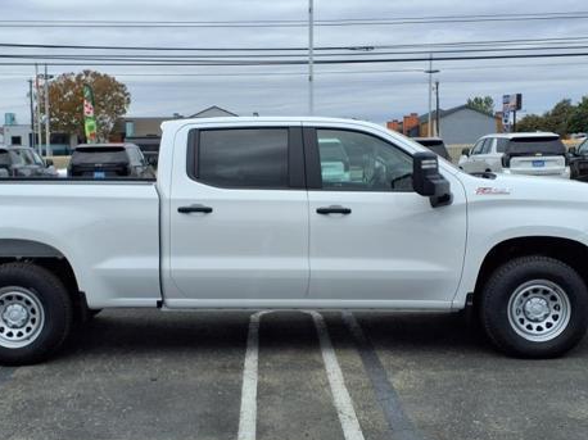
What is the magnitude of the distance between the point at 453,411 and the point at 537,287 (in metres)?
1.55

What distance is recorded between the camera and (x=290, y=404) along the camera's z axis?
203 inches

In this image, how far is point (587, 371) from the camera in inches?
234

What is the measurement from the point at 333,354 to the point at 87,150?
15.2 metres

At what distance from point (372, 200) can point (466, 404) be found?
167 cm

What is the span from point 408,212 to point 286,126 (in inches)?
46.0

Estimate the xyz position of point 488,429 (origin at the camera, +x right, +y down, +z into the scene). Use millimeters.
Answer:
(1160, 1250, 4742)

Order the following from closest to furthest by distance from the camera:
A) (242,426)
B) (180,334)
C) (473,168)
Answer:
(242,426) < (180,334) < (473,168)

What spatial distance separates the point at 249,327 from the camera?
7.30m

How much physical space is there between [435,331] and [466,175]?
1672 mm

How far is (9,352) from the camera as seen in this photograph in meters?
5.98

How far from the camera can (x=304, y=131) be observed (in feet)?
20.3

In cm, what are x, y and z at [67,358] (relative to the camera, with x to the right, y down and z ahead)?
(-184, 112, 629)

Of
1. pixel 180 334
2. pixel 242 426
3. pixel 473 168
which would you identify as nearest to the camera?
pixel 242 426

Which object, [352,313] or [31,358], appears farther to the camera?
[352,313]

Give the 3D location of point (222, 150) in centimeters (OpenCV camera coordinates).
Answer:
(-56, -55, 617)

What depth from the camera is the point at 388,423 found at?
15.8ft

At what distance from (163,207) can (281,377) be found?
5.10ft

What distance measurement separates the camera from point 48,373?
5.87 metres

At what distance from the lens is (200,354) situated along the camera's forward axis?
639 cm

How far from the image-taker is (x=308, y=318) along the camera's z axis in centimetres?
767

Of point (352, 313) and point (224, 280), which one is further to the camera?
point (352, 313)
